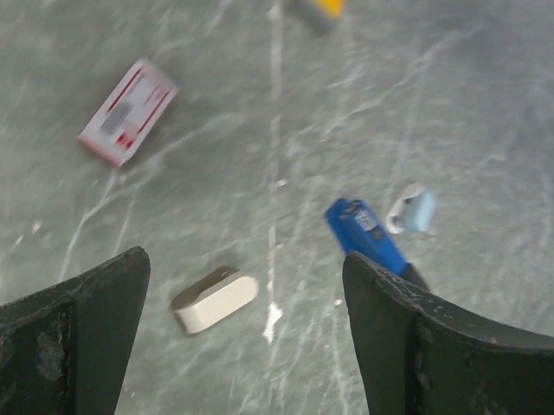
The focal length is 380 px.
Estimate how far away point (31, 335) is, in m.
0.07
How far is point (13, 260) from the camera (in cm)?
24.8
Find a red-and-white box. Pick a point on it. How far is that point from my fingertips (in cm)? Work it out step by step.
Where the fingertips would meet: pixel (244, 253), depth ≈ 14.9 cm
Red-and-white box: pixel (113, 134), depth ≈ 26.6 cm
Ahead = object depth - fingertip depth = 26.6 - 14.9 = 11.7 cm
Right of the fingertips ≈ -9.8 cm
Down from the fingertips ≈ -7.1 cm
Total distance = √(ahead² + right² + down²) = √(11.7² + (-9.8)² + (-7.1)²) = 16.8 cm
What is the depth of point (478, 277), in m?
0.53
